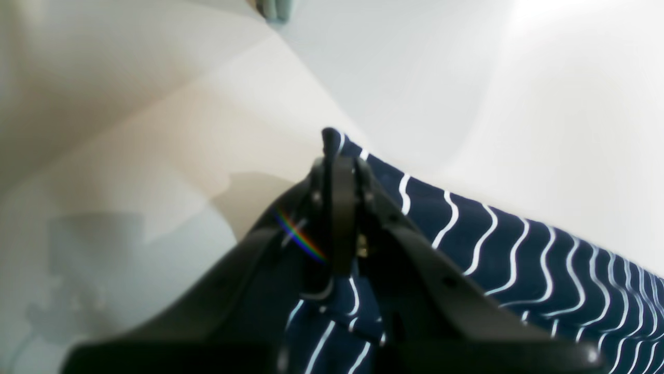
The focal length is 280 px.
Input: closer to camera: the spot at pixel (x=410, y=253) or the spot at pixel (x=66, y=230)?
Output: the spot at pixel (x=410, y=253)
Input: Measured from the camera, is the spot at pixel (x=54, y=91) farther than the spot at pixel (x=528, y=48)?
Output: no
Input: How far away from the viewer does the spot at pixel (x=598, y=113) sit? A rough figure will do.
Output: 10 inches
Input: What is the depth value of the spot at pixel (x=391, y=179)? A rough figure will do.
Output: 8 inches
